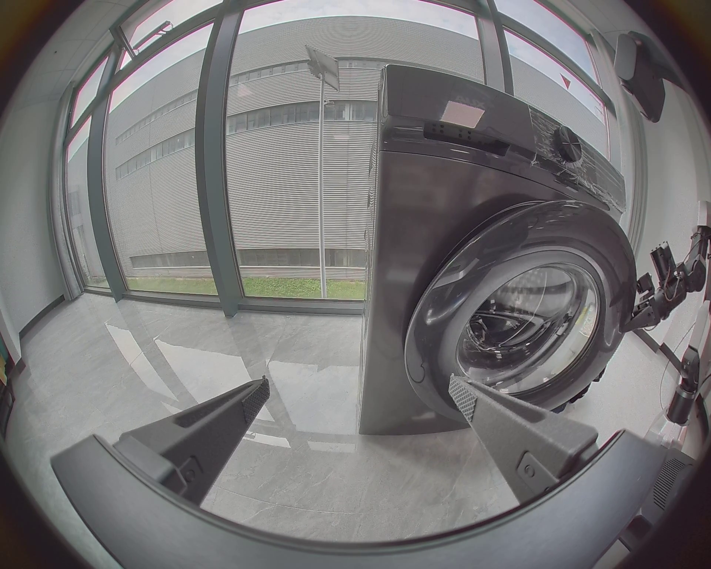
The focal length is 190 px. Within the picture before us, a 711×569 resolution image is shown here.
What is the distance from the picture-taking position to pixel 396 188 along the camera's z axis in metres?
0.22

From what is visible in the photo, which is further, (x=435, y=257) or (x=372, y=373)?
(x=372, y=373)

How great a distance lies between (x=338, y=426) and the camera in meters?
0.54

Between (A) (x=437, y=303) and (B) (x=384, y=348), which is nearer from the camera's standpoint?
(A) (x=437, y=303)

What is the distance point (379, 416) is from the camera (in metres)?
0.44

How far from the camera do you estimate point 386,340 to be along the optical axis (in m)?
0.32

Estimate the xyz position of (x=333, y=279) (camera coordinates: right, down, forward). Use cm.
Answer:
(-12.3, -3.0, 111.3)

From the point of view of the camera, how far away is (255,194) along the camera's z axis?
35.59 inches

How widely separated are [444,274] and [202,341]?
1.16 m

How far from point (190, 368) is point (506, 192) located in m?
1.19

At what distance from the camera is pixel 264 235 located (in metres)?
1.00

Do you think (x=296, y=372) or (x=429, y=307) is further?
(x=296, y=372)

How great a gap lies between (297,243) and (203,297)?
32.28 inches

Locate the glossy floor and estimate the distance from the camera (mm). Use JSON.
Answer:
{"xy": [221, 356], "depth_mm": 767}

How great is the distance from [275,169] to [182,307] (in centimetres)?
115.5

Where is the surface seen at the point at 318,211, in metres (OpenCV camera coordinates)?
(-0.189, -0.376, 0.948)

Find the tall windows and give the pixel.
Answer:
(273, 147)

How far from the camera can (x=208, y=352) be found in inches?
30.65

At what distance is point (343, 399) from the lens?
0.64 metres
